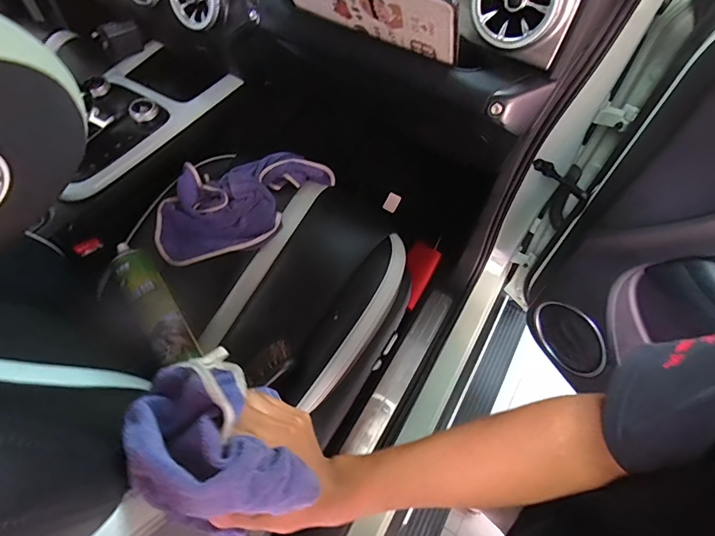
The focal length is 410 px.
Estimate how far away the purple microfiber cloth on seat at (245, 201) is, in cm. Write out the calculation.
Edge pixels: (155, 225), (334, 175)
Physical size ≈ 35.9 cm
Size in pixels = √((334 - 155)² + (225 - 175)²) = 186 px
Distance = focal length · physical size / size in pixels = 410 · 35.9 / 186 = 79.1 cm
